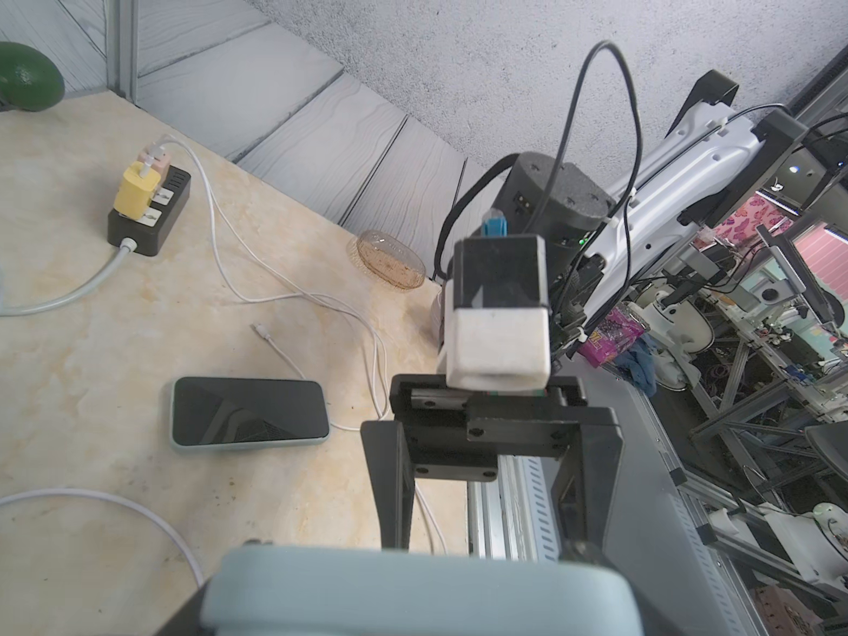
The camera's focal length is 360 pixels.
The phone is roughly 2.7 in across.
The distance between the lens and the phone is 13.6 in.
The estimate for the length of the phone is 5.7 in.
